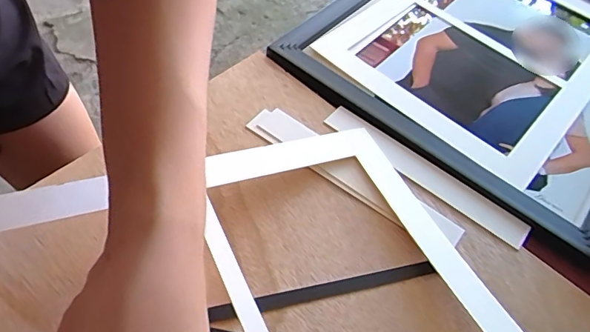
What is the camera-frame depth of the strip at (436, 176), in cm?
37.5
